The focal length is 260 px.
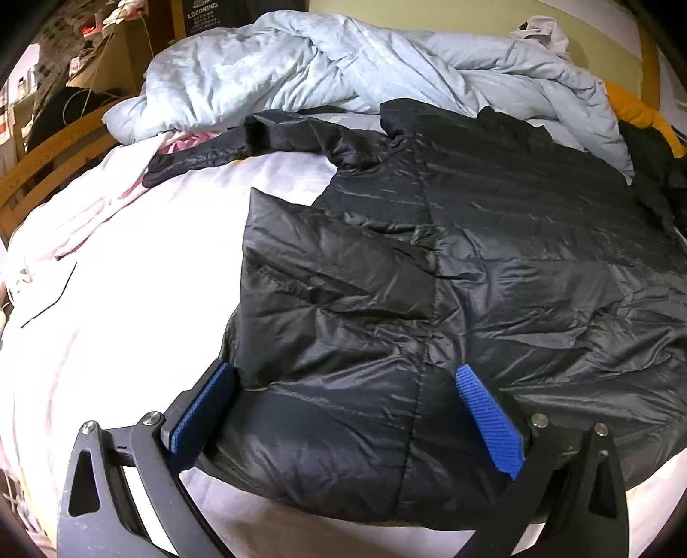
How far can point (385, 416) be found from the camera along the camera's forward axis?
0.10 m

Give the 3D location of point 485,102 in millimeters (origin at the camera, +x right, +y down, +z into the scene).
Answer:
(291, -370, 374)

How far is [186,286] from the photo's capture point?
0.521ft

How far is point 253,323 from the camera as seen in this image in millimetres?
129

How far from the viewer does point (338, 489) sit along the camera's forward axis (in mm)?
80

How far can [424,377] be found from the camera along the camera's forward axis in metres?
0.12

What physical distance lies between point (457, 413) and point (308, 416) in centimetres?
6.5

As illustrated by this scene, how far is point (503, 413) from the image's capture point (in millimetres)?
65

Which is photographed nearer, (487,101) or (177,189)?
(177,189)

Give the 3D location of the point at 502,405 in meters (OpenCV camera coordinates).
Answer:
(0.053, 0.039, 0.068)

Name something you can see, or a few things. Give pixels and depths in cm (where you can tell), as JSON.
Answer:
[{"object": "white bed sheet", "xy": [128, 300], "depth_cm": 15.3}, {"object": "wooden bed rail", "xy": [51, 150]}, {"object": "crumpled pale blue duvet", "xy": [300, 64], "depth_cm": 40.3}]

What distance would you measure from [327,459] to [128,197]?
1.466ft

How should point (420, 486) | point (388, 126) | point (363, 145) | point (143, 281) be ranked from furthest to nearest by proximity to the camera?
point (388, 126)
point (363, 145)
point (143, 281)
point (420, 486)

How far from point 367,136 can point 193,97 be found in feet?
1.22

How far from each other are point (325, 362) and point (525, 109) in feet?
2.20

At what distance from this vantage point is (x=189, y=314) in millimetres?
141

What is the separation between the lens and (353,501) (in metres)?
0.08

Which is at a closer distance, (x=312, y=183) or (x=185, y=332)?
(x=185, y=332)
